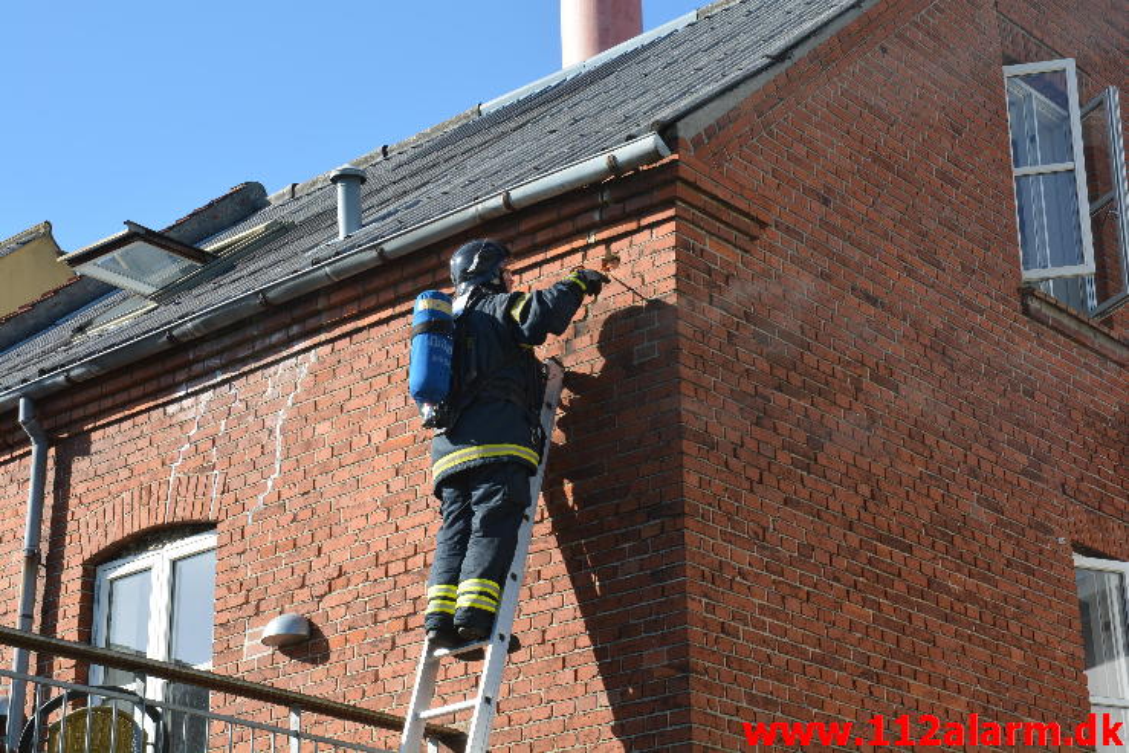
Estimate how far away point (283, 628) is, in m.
15.672
